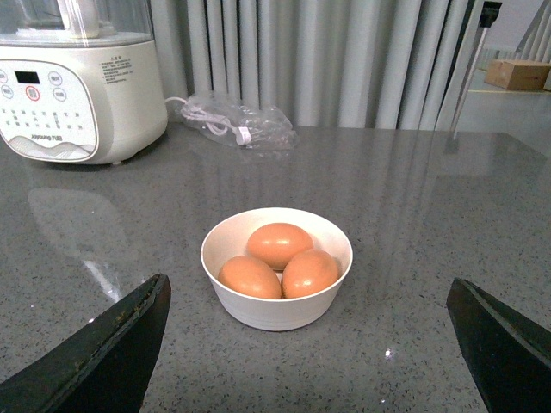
Measured along the approach axis, the fingertips are short of the white bowl at (275, 316) by 9 centimetres.
The end effector points straight at the white bowl at (275, 316) after shifting 1 centimetre left and 11 centimetres down.
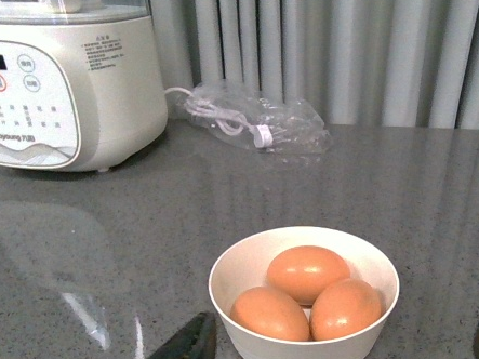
Measured along the approach axis, the fingertips are short of the white bowl at (305, 349) by 9 centimetres.
The end effector points straight at the white bowl at (305, 349) after shifting 1 centimetre left and 10 centimetres down.
